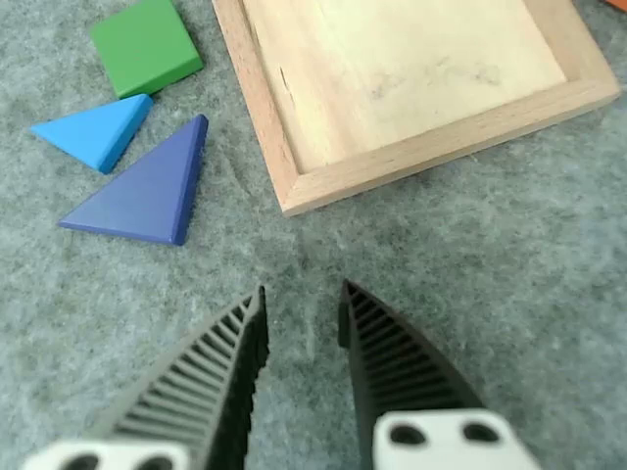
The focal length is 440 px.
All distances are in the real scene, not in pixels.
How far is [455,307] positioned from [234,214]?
78 mm

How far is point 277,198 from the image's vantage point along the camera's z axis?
0.487ft

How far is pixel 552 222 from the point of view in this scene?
5.35 inches

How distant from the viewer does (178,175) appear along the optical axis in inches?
5.89

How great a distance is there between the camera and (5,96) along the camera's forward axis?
0.565 ft

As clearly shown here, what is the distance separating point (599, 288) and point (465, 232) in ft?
0.134

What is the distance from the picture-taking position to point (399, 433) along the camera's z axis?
0.241 feet

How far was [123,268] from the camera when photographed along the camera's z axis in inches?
6.06

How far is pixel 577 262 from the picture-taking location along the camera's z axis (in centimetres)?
13.3

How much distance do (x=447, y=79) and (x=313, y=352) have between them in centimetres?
9.8

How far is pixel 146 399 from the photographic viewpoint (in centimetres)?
8.5

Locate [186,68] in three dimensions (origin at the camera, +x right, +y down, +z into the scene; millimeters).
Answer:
(-45, -60, 158)

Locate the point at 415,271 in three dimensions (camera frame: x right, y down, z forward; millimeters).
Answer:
(33, 11, 139)

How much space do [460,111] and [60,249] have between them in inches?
5.74

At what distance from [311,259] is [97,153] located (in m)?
0.084

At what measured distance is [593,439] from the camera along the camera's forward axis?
0.125 meters

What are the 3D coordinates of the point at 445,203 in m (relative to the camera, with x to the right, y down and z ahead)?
(0.042, -0.010, 0.141)

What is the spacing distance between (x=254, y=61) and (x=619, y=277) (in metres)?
0.134
